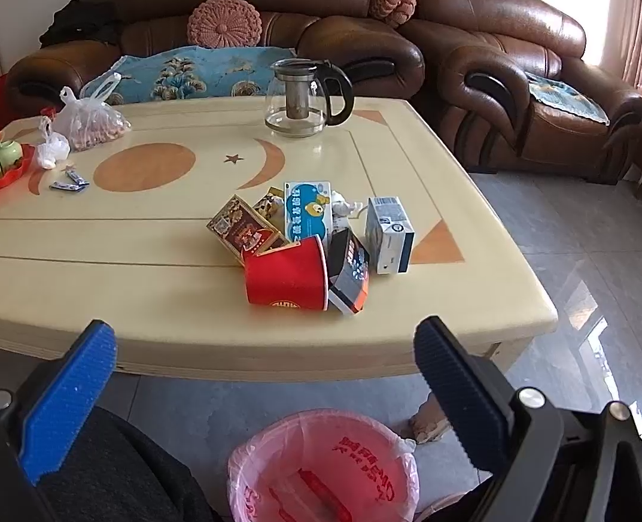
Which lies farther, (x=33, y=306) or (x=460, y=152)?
(x=460, y=152)

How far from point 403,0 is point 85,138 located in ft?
5.604

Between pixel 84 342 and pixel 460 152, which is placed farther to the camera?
pixel 460 152

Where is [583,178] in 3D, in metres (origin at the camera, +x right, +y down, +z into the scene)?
(1.545, -0.415, 1.701)

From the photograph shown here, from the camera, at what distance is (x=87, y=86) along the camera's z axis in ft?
3.900

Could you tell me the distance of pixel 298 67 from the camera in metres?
0.650

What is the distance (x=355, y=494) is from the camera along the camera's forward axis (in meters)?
0.588

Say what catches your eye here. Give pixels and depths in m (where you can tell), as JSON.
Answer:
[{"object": "light blue carton", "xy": [307, 210], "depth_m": 0.461}, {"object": "pink-lined bin", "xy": [322, 491], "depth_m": 0.637}, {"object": "glass teapot", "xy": [305, 99]}, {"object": "tipped red paper cup", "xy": [288, 278], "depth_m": 0.380}, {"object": "cream coffee table", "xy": [147, 308], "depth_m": 0.392}]

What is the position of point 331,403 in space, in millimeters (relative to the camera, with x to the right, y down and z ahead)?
(32, 326, 803)

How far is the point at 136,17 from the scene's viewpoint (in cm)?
143.6

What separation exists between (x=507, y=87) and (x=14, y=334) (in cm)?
175.5

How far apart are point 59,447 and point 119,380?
0.858m

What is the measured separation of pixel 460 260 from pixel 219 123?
603mm

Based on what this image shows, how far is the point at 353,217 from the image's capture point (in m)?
0.546

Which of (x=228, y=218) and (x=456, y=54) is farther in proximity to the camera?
(x=456, y=54)

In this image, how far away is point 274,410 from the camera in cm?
77.8

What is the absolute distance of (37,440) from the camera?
57 mm

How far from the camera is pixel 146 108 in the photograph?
839 millimetres
